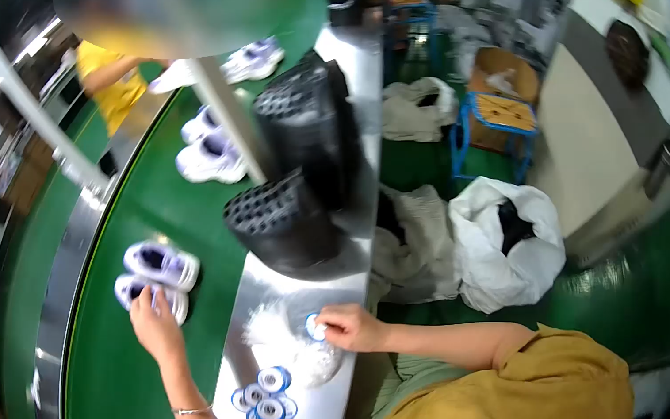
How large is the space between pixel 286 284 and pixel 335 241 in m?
0.119

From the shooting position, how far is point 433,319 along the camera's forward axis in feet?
3.546

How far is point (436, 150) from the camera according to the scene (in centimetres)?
143.6

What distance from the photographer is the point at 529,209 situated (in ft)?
3.045

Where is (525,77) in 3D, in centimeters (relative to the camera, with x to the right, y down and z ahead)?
(114.6, -74.0, 116.9)

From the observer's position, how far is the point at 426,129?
4.537ft

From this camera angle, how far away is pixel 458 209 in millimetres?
1052

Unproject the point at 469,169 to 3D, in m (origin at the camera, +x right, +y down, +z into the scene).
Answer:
(0.712, -0.201, 1.297)

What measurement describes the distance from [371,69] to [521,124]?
0.705 m

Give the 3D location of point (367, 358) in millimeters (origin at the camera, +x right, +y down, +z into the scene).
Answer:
(69, 299, 486)

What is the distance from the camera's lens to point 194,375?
40.6 cm

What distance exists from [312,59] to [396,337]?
481 mm

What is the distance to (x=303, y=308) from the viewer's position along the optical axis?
442 mm

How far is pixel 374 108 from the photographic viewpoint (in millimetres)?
654

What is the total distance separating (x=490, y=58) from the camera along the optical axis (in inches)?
44.86

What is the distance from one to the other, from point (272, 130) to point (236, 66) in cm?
58.7

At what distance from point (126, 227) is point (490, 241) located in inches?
48.27
